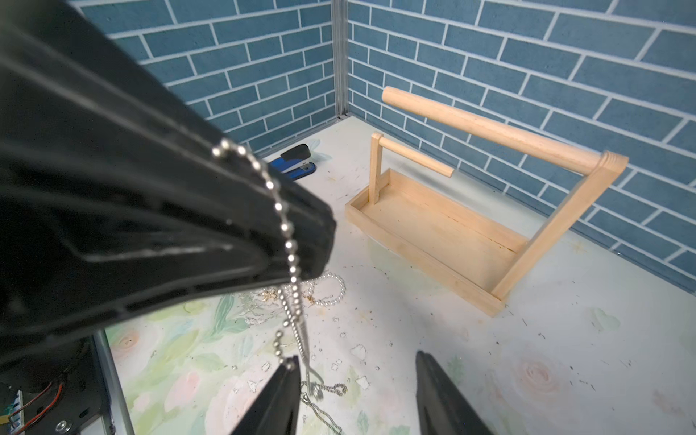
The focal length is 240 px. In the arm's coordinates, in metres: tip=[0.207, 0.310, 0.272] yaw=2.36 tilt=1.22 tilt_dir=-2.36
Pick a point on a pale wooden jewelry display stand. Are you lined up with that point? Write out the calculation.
Pale wooden jewelry display stand: at (477, 257)
Spot straight below the gripper: below the image
Offset right in the image ≈ 0.229 m
Offset up in the image ≈ 0.242 m
Image right, in the arm's axes = (cos(yaw), sin(yaw)) = (cos(2.36), sin(2.36)) = (-0.710, 0.704)
Image up, in the arm's axes = (-sin(yaw), cos(yaw)) = (-0.704, -0.710)
Move = offset right × image right + offset up × image up = 0.229 × (-0.710, 0.704) + 0.242 × (-0.704, -0.710) = (-0.333, -0.011) m
New position = tip + move = (0.207, 0.310) + (-0.333, -0.011) = (-0.126, 0.299) m
Length of the move = √((-0.333)² + (-0.011)²) = 0.333 m
Lined up (within 0.02 m)? 0.333 ≥ 0.02, so no
